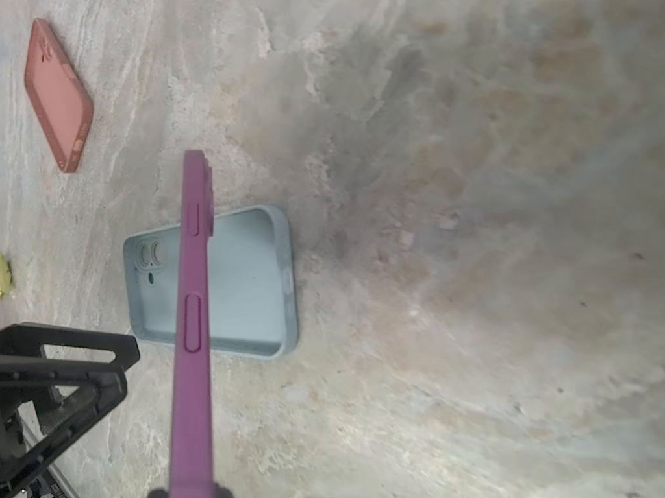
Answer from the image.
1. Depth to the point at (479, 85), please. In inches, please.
Estimated at 7.0 in.
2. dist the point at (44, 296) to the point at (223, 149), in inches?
Roughly 12.7 in.
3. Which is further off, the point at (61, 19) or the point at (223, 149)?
The point at (61, 19) is the farther one.
